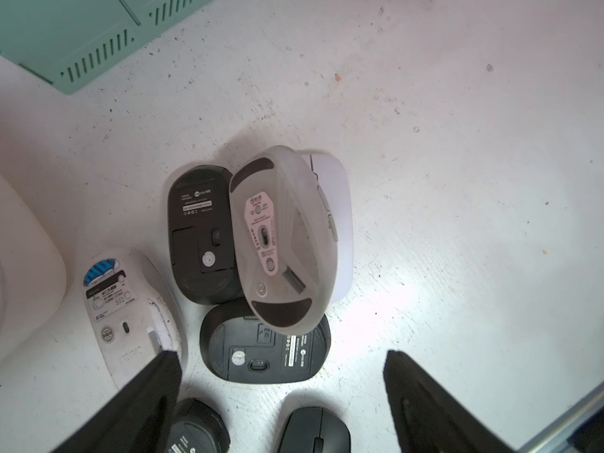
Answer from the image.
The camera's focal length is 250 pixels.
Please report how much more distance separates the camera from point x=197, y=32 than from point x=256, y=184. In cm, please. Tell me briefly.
Around 4.7 centimetres deeper.
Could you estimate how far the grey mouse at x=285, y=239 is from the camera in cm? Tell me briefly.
Around 14.3 centimetres.
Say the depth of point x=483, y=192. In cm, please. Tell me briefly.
About 22.4 centimetres from the camera.
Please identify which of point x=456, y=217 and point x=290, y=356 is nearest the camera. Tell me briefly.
point x=290, y=356
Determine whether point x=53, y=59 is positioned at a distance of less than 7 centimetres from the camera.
no
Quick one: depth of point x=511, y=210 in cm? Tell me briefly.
Its depth is about 22.6 centimetres.
